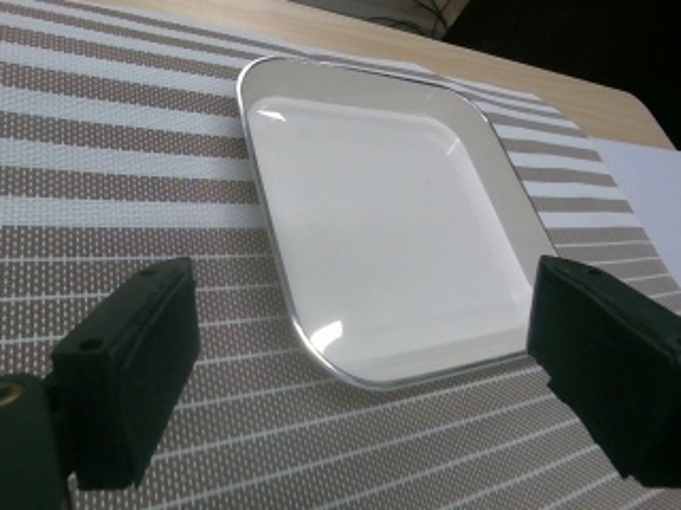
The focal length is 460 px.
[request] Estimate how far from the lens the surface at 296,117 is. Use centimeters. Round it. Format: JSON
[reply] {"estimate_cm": 22}
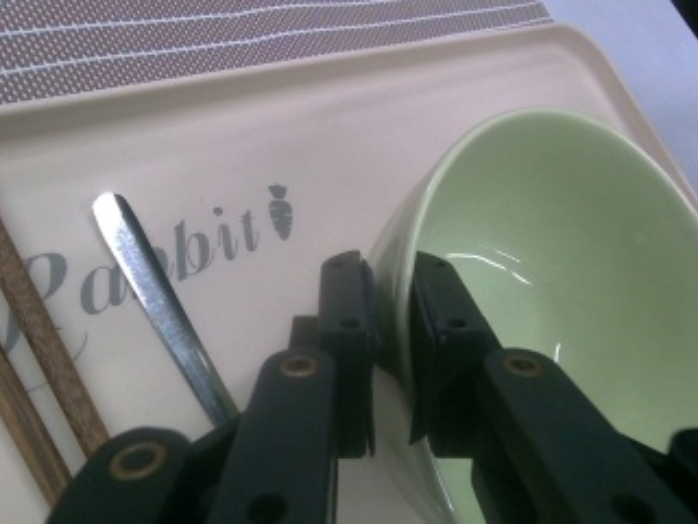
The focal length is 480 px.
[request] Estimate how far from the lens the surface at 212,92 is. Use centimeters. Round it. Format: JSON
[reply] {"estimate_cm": 16}
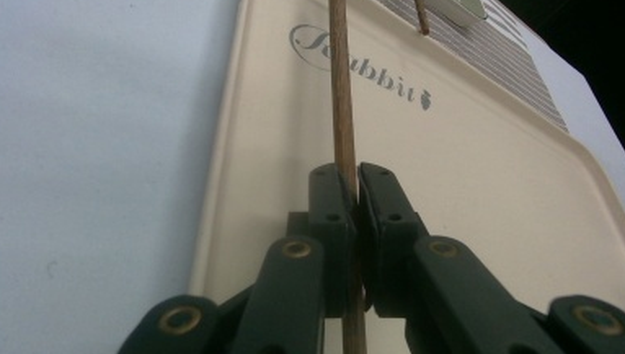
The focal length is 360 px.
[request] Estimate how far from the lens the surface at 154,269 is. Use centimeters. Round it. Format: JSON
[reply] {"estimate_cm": 10}
